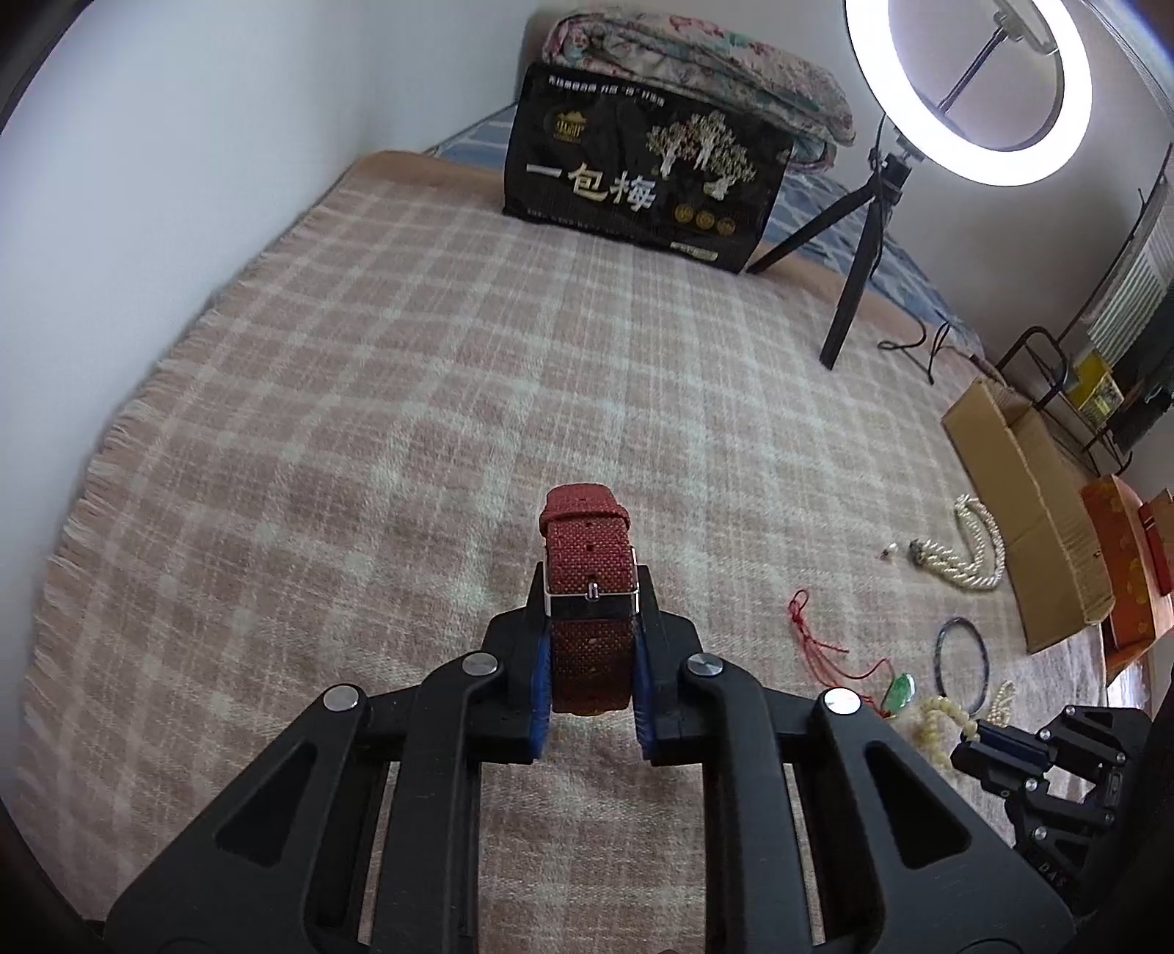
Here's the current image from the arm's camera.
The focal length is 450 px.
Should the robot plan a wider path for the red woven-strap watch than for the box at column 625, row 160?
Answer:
no
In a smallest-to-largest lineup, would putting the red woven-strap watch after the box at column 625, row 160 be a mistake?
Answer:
yes
